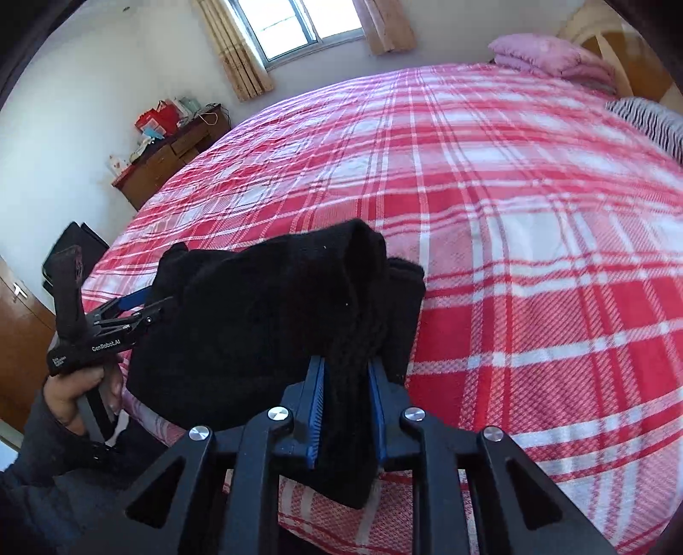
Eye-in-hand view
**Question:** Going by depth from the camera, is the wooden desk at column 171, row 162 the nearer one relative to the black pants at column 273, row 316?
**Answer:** no

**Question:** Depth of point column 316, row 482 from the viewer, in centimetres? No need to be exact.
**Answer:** Roughly 10 centimetres.

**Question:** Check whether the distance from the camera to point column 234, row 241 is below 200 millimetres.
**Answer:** no

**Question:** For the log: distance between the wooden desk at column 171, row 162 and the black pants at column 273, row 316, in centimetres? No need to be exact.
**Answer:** Around 219 centimetres.

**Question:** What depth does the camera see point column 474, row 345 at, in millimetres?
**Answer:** Somewhere near 119 millimetres.

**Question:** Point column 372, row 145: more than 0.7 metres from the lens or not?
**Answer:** no

